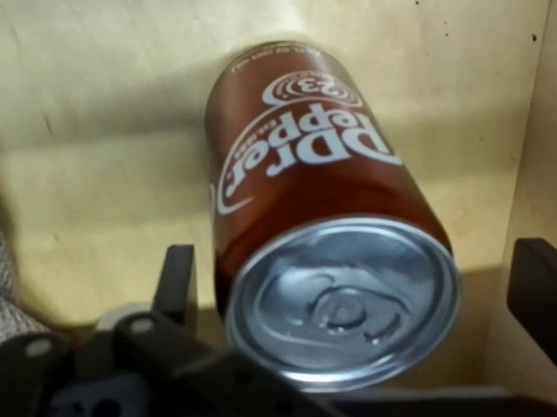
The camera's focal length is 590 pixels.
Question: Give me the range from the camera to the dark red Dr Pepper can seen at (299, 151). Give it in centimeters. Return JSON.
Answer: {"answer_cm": 14.3}

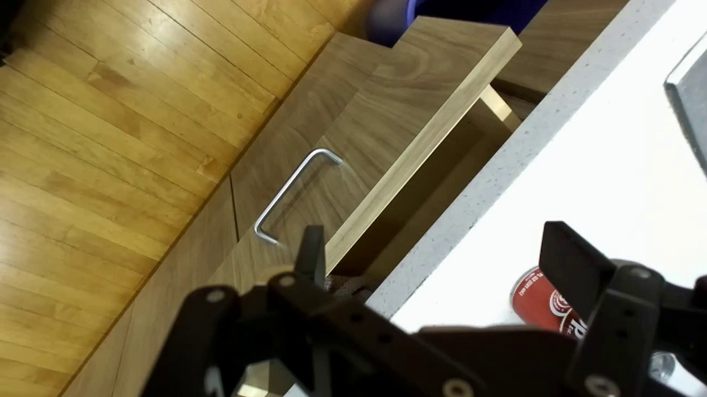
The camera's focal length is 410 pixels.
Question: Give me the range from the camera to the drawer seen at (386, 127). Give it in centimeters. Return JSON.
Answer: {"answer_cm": 35.7}

